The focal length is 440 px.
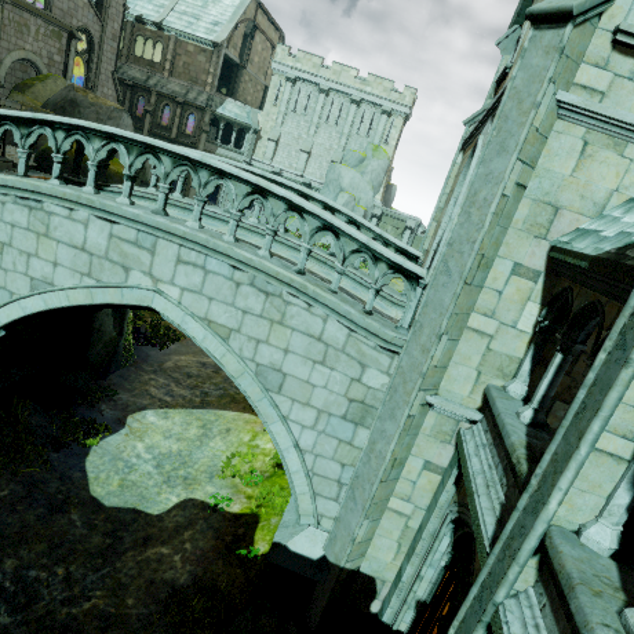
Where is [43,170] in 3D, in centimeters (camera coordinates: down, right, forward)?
(-389, -724, 1230)

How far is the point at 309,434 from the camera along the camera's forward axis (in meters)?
8.20

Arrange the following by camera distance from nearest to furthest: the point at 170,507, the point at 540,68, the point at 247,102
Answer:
the point at 540,68 → the point at 170,507 → the point at 247,102

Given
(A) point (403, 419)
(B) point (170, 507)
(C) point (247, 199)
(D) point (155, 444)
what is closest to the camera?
(A) point (403, 419)

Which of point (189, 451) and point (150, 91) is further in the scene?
point (150, 91)

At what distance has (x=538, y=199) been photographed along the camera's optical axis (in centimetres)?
623

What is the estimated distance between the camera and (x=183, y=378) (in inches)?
652

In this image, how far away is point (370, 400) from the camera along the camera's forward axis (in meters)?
7.79

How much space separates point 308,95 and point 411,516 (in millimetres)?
43075

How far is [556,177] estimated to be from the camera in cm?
612

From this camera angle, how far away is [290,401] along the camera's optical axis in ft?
26.7

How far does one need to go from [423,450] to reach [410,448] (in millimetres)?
245

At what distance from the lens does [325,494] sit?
8.42m

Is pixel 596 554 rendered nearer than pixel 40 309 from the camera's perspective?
Yes

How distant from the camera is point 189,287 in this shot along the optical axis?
800cm

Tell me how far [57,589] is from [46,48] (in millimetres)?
33600

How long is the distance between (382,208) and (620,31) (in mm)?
38357

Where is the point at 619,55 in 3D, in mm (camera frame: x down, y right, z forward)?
(-3445, 4006, 5628)

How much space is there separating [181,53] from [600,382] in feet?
158

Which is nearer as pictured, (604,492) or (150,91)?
(604,492)

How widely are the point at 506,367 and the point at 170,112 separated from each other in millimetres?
43756

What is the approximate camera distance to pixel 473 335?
6879 mm

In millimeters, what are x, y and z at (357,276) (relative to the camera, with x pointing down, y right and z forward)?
(-942, 980, 10331)
